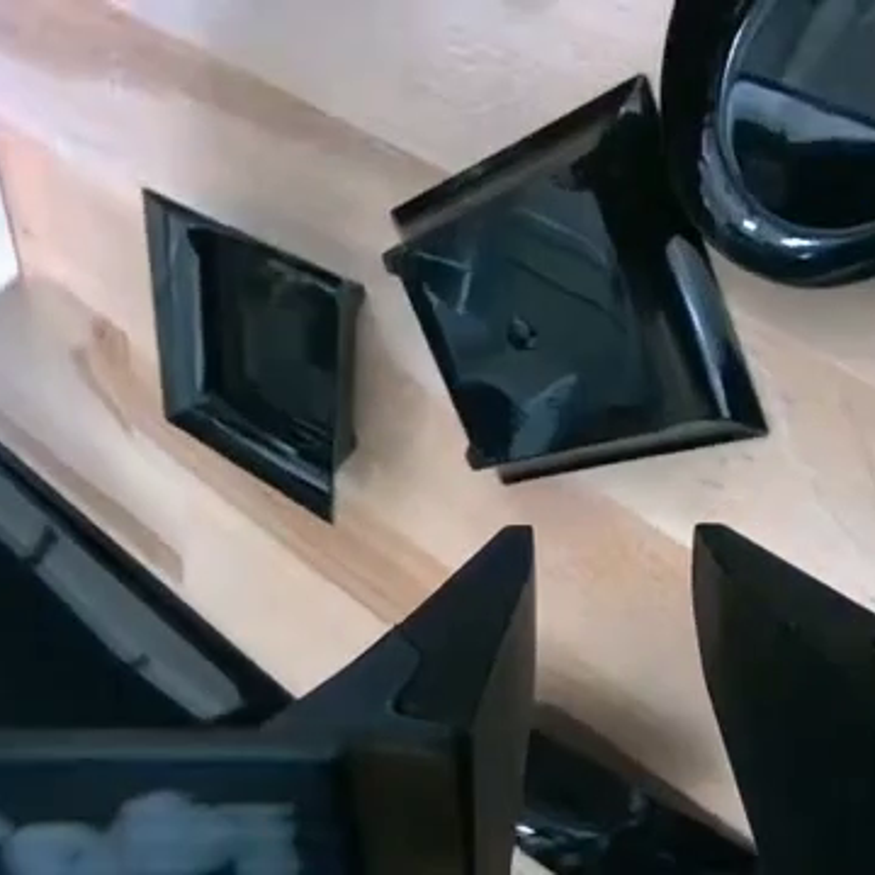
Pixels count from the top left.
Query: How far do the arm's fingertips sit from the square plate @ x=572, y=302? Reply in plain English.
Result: 0.051 metres.
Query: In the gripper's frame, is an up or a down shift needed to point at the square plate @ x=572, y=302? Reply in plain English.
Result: The gripper should go up.
